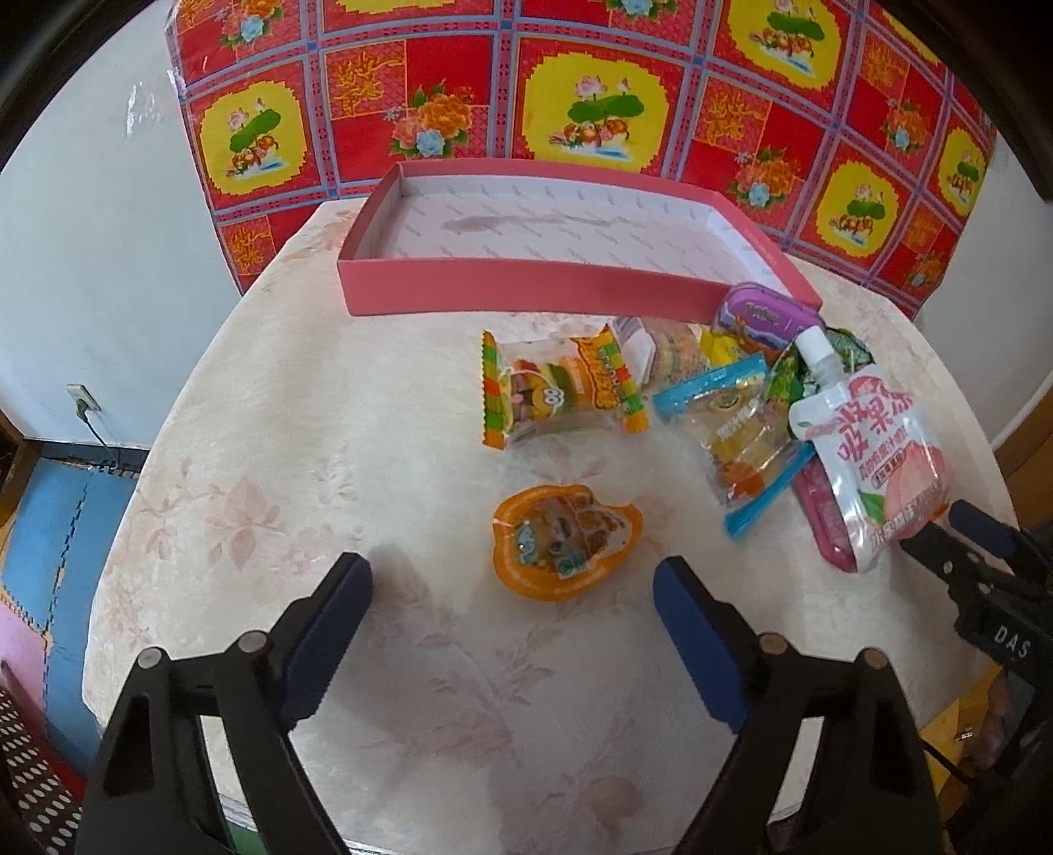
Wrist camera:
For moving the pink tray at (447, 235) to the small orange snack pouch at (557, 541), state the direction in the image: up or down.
down
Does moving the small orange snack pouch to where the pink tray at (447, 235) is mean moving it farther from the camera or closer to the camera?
farther
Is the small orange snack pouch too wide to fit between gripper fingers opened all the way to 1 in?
yep
